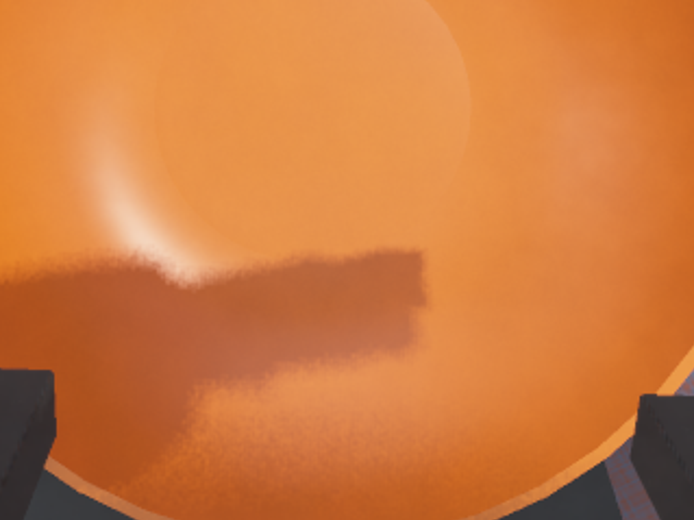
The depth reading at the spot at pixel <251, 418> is 245 millimetres.
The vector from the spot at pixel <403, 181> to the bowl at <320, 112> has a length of 24 millimetres.
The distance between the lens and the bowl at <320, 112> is 236 millimetres.
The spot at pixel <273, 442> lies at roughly 243 millimetres from the camera.
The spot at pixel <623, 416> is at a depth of 222 millimetres.
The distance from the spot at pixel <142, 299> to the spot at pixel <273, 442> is 43 millimetres.
